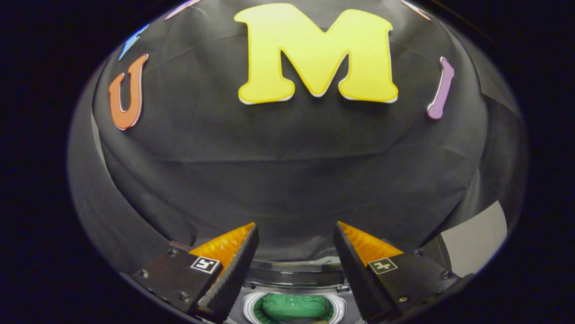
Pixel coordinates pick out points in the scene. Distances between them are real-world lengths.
- range pixel <243, 171> to pixel <169, 176>: 34 cm.
- closer to viewer pixel <169, 176> vs pixel <330, 93>: Pixel <330, 93>.
- far object pixel <410, 199> vs pixel <384, 261>: Pixel <410, 199>.
- pixel <407, 152> or pixel <357, 244> in front: Pixel <357, 244>.
- pixel <243, 171> depth (from camera): 45 cm.
- pixel <330, 93> to pixel <407, 152> straight line: 35 cm.
- straight-line distance pixel <410, 199> to pixel <357, 244>: 71 cm.
